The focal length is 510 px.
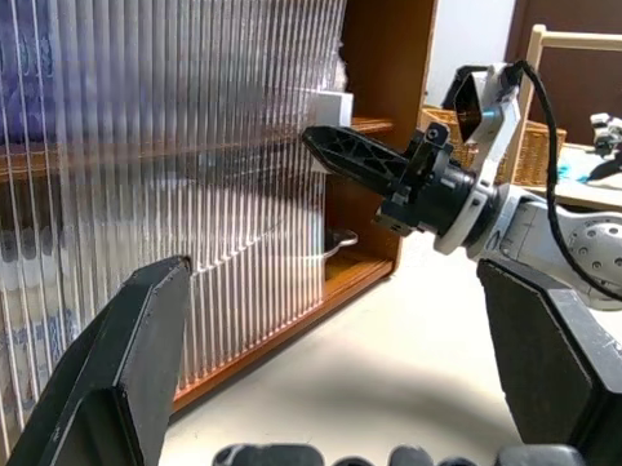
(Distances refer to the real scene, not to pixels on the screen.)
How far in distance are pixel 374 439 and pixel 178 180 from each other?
182mm

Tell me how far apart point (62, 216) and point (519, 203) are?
27.8 centimetres

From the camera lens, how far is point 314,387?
1.076 ft

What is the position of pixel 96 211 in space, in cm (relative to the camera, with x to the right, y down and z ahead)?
(-9.6, -1.0, 22.6)

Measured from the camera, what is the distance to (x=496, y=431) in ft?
0.98

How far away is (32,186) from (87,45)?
0.06 meters

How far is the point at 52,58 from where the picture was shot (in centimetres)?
19.3

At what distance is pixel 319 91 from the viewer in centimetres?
36.0

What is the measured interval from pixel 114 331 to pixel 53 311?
16.8cm

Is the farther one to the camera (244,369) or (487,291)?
(244,369)

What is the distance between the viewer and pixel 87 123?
0.21 meters

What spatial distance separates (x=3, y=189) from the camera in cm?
19.0

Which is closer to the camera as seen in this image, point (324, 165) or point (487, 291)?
point (487, 291)

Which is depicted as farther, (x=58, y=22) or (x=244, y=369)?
(x=244, y=369)

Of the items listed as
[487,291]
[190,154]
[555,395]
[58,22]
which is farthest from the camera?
[190,154]

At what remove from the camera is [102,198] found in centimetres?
22.7

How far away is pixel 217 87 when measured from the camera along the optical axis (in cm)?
27.4

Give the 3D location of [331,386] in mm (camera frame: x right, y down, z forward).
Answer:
(13, 100, 330)

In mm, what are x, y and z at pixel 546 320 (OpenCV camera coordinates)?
(37, 14, 80)

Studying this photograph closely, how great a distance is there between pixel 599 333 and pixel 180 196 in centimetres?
22.9

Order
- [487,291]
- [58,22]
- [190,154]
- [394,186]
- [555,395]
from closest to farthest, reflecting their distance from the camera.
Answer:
[555,395]
[487,291]
[58,22]
[190,154]
[394,186]

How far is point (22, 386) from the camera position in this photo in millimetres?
212

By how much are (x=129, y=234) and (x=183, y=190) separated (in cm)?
4.0
